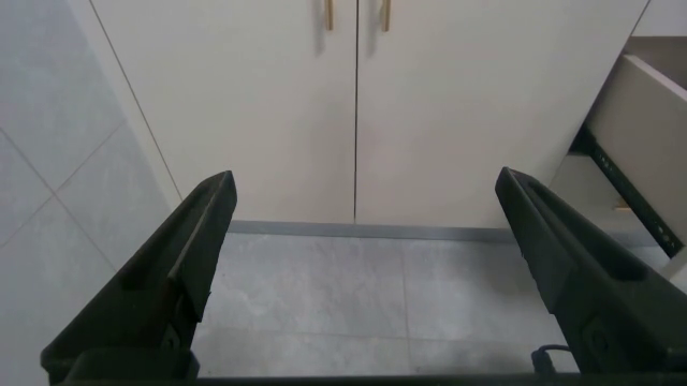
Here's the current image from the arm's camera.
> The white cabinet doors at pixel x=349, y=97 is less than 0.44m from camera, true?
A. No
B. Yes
A.
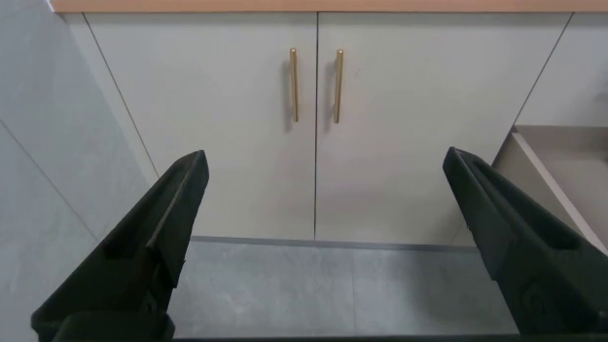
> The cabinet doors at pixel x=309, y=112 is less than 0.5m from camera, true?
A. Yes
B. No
B.
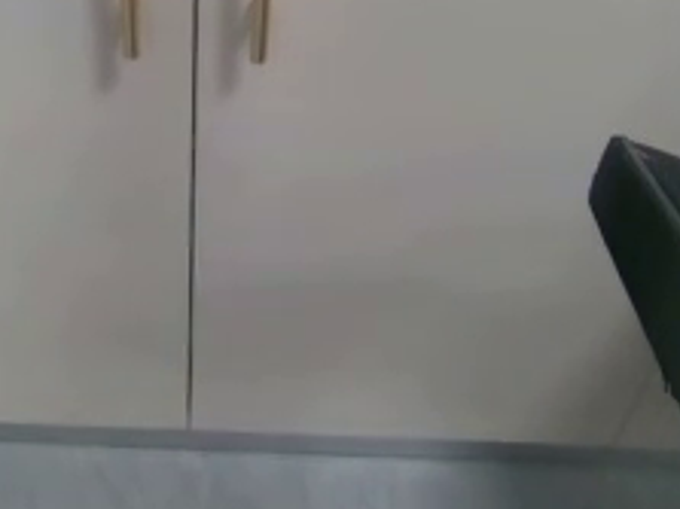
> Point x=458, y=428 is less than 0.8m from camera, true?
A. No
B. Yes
A.
